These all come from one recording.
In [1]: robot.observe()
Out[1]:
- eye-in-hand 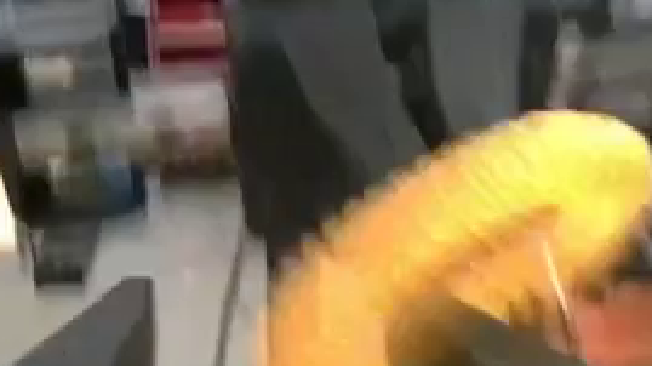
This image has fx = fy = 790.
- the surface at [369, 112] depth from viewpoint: 16.0 centimeters.
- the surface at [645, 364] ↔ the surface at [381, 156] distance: 261.3 centimeters.
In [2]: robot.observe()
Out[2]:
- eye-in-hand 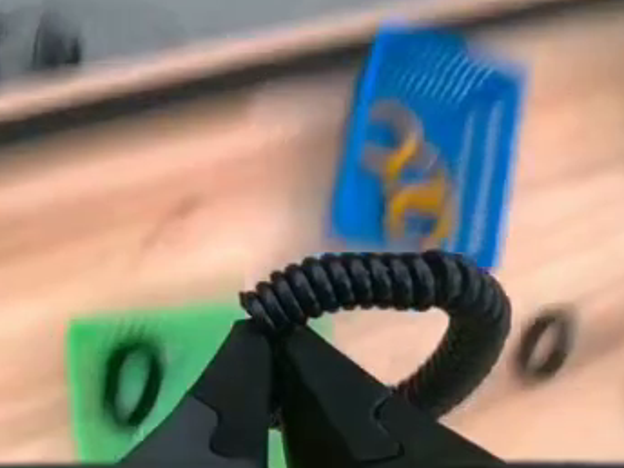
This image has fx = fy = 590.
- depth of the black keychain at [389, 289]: 10.4 centimeters.
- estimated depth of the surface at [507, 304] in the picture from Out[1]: 11.7 centimeters.
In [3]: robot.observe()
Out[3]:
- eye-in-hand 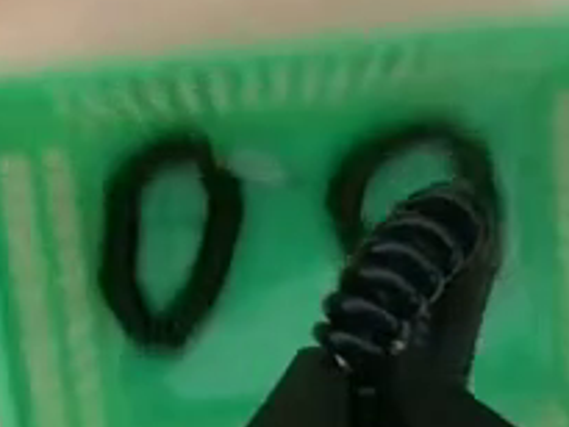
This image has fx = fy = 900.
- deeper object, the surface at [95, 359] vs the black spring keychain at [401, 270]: The surface at [95, 359].
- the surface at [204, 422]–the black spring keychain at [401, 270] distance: 15.3 centimeters.
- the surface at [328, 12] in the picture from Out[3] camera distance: 24.0 centimeters.
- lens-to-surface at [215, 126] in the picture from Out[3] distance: 23.7 centimeters.
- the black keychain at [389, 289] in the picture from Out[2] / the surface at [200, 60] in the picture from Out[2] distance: 33.2 centimeters.
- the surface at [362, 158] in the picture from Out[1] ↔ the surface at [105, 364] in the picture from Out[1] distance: 9.0 centimeters.
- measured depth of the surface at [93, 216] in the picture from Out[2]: 37.2 centimeters.
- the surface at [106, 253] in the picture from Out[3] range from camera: 23.8 centimeters.
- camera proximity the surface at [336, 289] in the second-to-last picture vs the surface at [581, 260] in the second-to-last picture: The surface at [336, 289] in the second-to-last picture.
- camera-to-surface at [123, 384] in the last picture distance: 24.5 centimeters.
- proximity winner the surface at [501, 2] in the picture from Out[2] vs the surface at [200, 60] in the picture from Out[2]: The surface at [200, 60] in the picture from Out[2].
